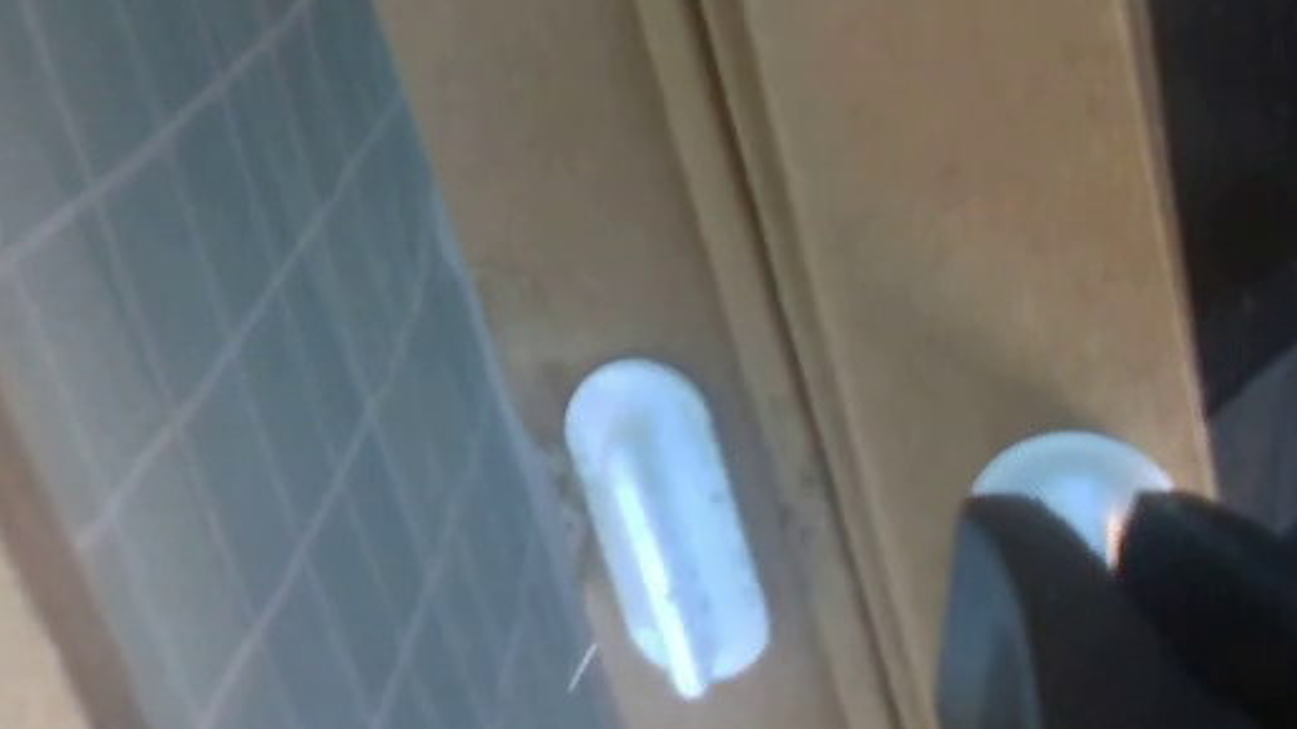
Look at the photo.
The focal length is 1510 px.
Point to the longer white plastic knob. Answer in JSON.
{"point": [662, 529]}

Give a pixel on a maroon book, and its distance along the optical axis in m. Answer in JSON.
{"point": null, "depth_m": null}

